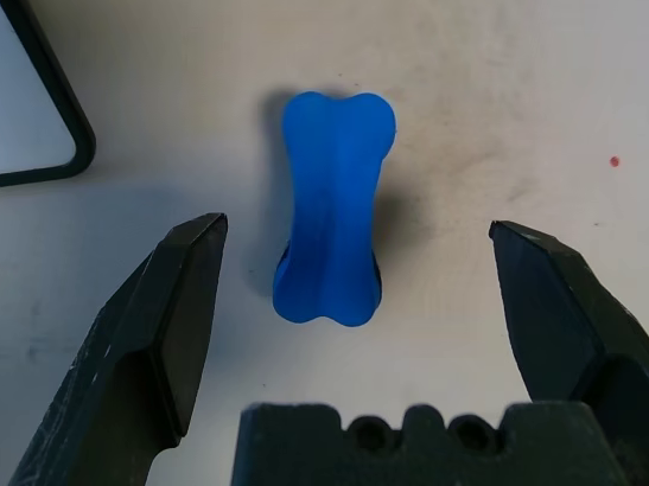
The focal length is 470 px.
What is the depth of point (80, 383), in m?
0.07
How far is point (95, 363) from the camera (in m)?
0.07
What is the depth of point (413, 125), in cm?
16.3
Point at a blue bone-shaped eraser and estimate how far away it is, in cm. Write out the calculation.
Location: (330, 215)
Endpoints: (328, 318), (340, 98)
Span in pixels = √((340 - 328)² + (318 - 98)²) = 220 px
Real span ≈ 6.9 cm
Distance = focal length × real span / span in pixels = 470 × 6.9 / 220 = 14.7 cm
